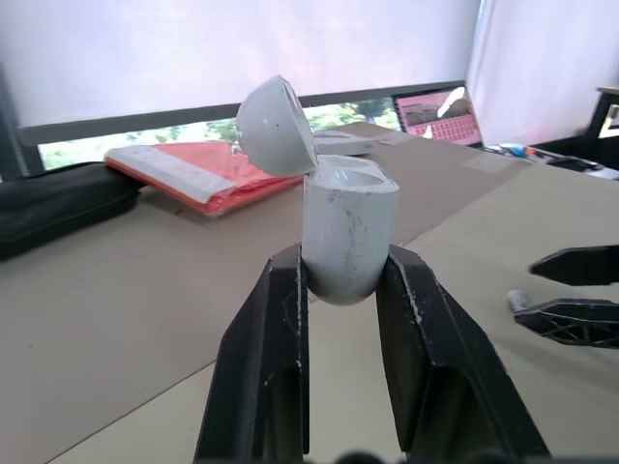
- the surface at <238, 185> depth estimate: 0.394 meters
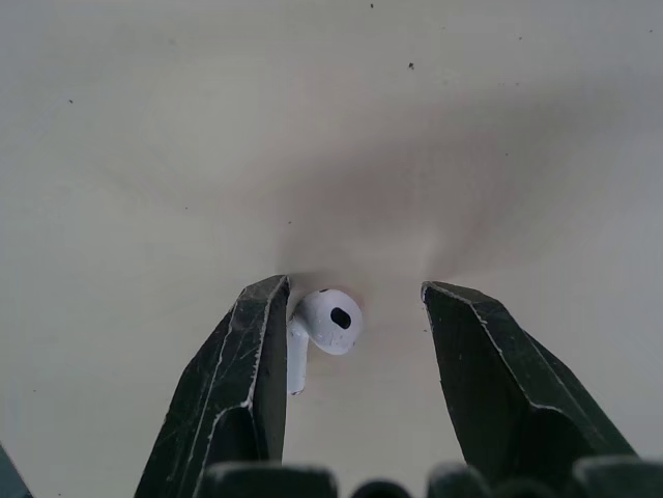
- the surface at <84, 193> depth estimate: 0.096 meters
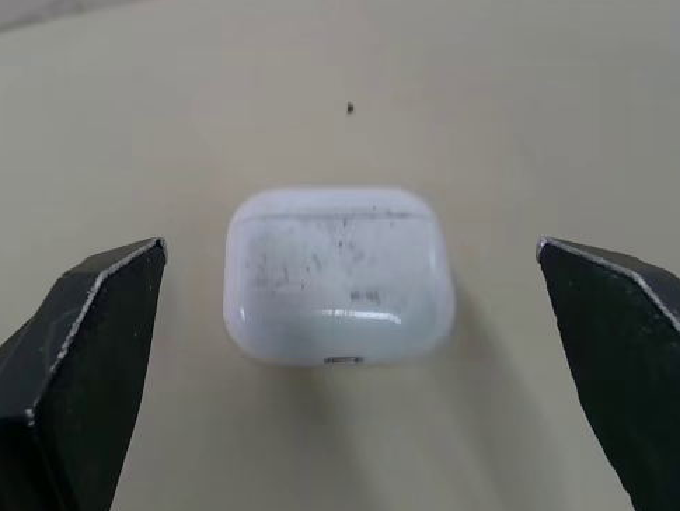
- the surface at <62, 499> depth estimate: 0.063 meters
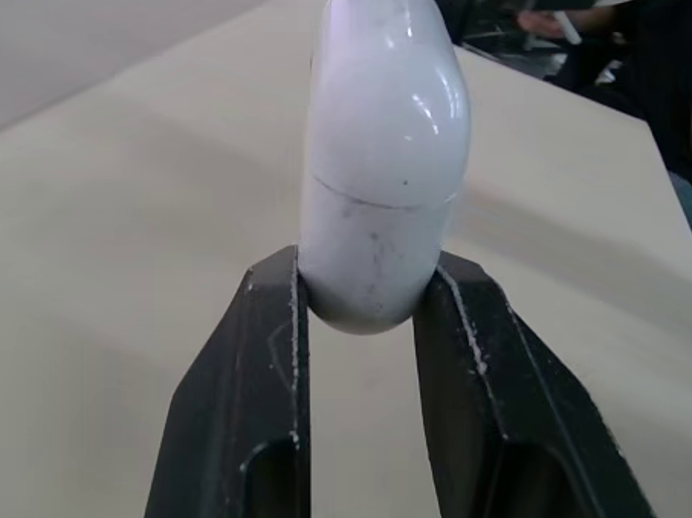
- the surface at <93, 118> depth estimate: 0.300 meters
